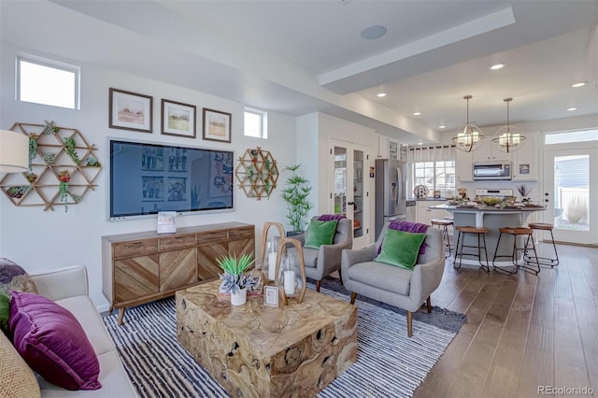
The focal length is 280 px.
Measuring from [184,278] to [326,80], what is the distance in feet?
9.82

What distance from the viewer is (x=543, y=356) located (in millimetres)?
2080

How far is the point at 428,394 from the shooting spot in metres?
1.74

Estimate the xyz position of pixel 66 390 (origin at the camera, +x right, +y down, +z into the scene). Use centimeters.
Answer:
(-92, 76, 112)

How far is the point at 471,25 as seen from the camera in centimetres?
258

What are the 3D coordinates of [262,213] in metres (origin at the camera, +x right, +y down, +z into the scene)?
(-0.57, 0.22, 4.38)

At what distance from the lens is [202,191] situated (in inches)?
144

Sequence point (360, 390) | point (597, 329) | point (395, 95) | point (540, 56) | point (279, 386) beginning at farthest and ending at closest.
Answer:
point (395, 95), point (540, 56), point (597, 329), point (360, 390), point (279, 386)

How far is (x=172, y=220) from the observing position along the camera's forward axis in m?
3.12

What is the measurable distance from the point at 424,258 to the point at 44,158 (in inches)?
144

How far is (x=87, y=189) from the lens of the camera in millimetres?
2830

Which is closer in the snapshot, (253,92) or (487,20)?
(487,20)

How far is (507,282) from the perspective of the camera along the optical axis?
145 inches

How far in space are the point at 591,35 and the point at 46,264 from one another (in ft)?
18.6

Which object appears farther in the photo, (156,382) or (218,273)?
(218,273)

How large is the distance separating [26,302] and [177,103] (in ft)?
8.88

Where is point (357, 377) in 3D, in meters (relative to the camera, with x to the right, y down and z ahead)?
(0.39, 1.19, 1.88)

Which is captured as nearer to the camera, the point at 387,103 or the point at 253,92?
the point at 253,92

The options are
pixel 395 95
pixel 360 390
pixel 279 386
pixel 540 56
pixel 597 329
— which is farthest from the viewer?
pixel 395 95

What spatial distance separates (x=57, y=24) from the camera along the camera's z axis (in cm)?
222

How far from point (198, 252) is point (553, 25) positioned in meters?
3.90

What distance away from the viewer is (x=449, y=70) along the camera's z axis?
3719 millimetres

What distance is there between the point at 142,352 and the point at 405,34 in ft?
11.9
